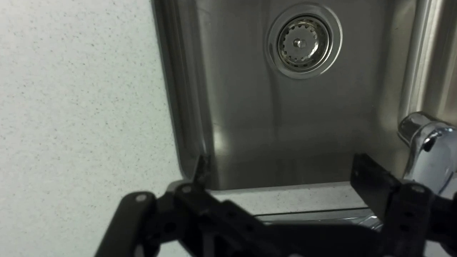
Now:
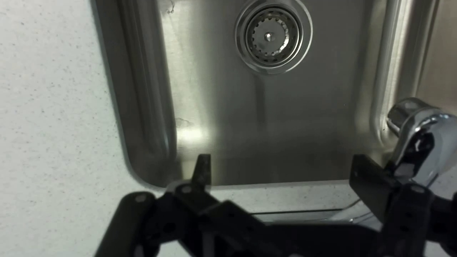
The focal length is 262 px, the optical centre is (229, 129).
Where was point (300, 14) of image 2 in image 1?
[331, 21]
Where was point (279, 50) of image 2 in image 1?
[308, 55]
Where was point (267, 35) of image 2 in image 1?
[298, 41]
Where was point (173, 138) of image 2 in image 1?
[211, 142]
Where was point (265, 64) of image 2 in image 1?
[296, 69]
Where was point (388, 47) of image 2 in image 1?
[416, 50]
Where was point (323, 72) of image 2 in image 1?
[352, 75]
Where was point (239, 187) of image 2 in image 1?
[284, 188]
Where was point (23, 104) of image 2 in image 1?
[89, 117]
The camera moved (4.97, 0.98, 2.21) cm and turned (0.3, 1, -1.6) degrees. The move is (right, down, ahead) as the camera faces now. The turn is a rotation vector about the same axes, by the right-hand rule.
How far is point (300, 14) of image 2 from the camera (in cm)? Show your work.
Same point in image 1: (331, 21)
Lens distortion: small
Corrected for the turn = (331, 21) rotated by (-0.3, -1, 1.6) degrees = (328, 26)
Disparity in x = 328 - 300 = 28 px
Pixels from centre = 328 - 229 = 99 px
Depth = (focal length × move right - pixels from centre × move ahead) / disparity = (262 × 4.97 - 99 × 2.21) / 28 = (1302.14 - 218.79) / 28 = 1083.35 / 28 = 38.7 cm
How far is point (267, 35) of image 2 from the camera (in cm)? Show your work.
Same point in image 1: (298, 41)
Lens distortion: small
Corrected for the turn = (298, 41) rotated by (-0.3, -1, 1.6) degrees = (295, 45)
Disparity in x = 295 - 267 = 28 px
Pixels from centre = 295 - 229 = 66 px
Depth = (focal length × move right - pixels from centre × move ahead) / disparity = (262 × 4.97 - 66 × 2.21) / 28 = (1302.14 - 145.86) / 28 = 1156.28 / 28 = 41.3 cm
